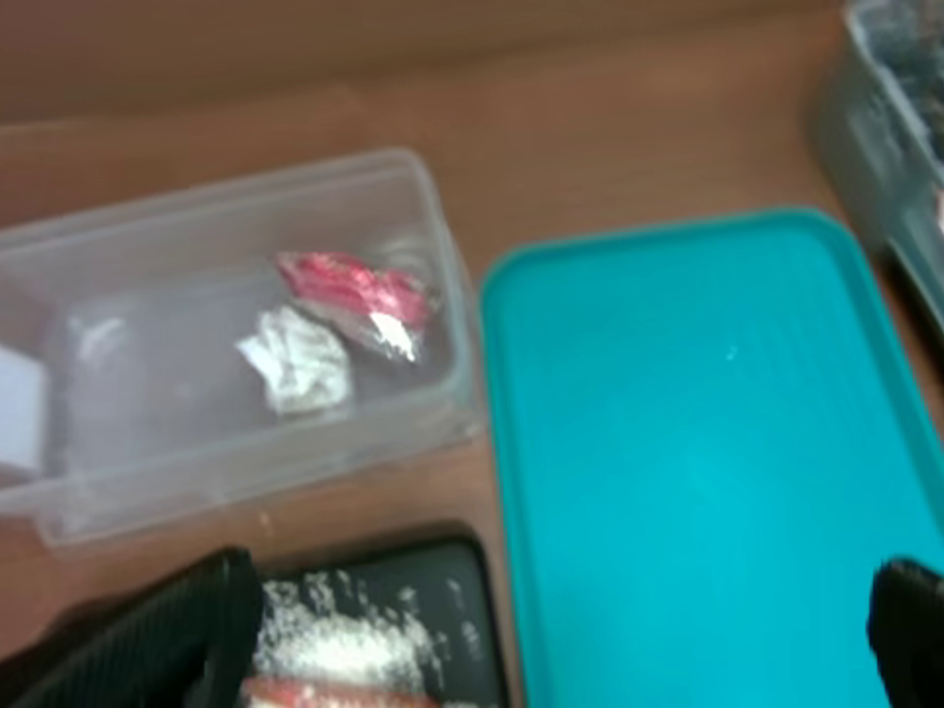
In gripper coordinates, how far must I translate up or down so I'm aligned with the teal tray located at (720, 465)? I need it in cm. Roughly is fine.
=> 19 cm down
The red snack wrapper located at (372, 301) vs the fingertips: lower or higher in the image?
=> Higher
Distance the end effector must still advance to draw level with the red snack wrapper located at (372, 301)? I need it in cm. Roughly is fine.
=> Approx. 36 cm
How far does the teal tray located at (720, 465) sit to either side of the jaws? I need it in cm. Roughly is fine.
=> 11 cm to the right
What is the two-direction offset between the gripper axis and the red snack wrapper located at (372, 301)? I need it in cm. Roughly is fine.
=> 14 cm to the left and 10 cm down
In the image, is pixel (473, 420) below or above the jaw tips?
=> Above
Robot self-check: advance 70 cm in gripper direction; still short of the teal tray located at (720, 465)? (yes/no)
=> No
